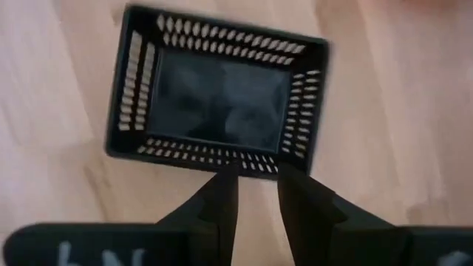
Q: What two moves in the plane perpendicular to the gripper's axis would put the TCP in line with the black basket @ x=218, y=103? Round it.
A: Shift it 3 centimeters left and 0 centimeters up.
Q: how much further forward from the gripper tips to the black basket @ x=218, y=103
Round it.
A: That'd be 13 centimeters.
